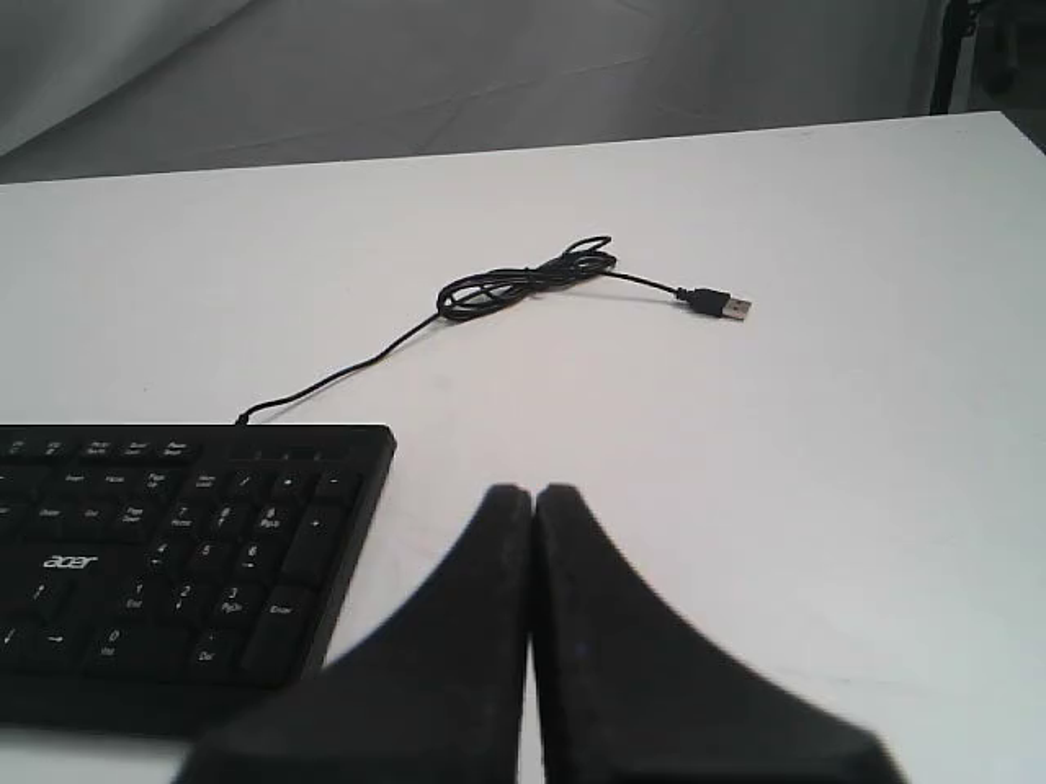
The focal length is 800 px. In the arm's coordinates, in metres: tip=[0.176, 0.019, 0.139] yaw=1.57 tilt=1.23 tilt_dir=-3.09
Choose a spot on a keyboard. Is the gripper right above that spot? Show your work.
Keyboard: pixel (182, 541)
Spot straight below the gripper: below the image
Offset right in the image ~ -0.153 m
Offset up in the image ~ 0.131 m
Image right, in the arm's axes = (cos(yaw), sin(yaw)) = (cos(1.57), sin(1.57)) = (0.001, 1.000)
Image up, in the arm's axes = (-sin(yaw), cos(yaw)) = (-1.000, 0.001)
Move = offset right * image right + offset up * image up = -0.153 * (0.001, 1.000) + 0.131 * (-1.000, 0.001) = (-0.131, -0.153) m
Target = tip + move = (0.176, 0.019) + (-0.131, -0.153) = (0.045, -0.134) m
Distance to move = sqrt((-0.131)**2 + (-0.153)**2) = 0.201 m
Lined up (within 0.02 m)? 0.201 >= 0.02, so no
